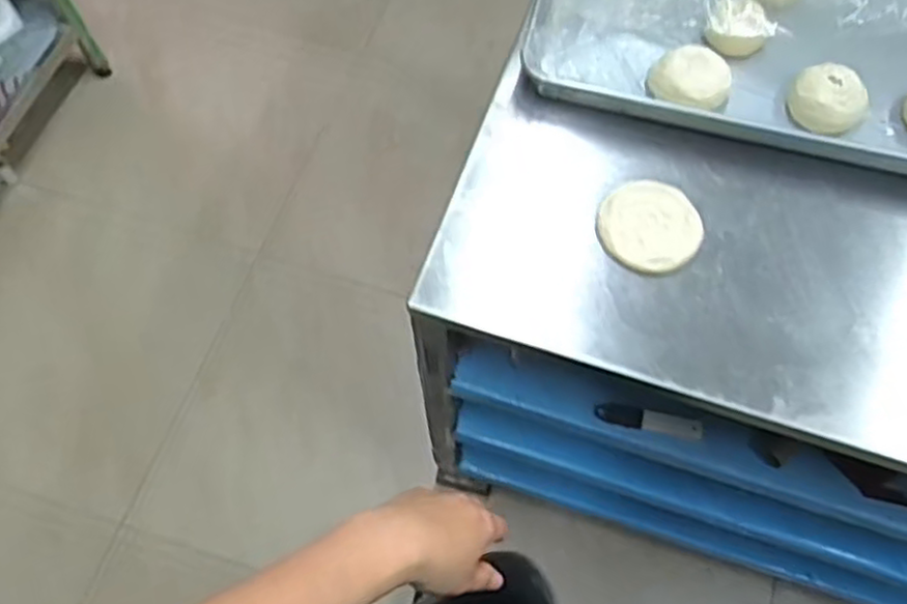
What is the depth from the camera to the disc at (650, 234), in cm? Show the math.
Edge pixels: (595, 228), (704, 228)
Actual size parallel to the image plane ≈ 10.7 cm
Size in pixels = 704 - 595 = 109 px
Focal length ≈ 750 px
Depth = focal length * actual size / size in pixels = 750 * 10.7 / 109 = 73.6 cm
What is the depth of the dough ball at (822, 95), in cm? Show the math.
Edge pixels: (786, 99), (869, 99)
Actual size parallel to the image plane ≈ 8.8 cm
Size in pixels = 869 - 786 = 83 px
Depth = focal length * actual size / size in pixels = 750 * 8.8 / 83 = 79.5 cm
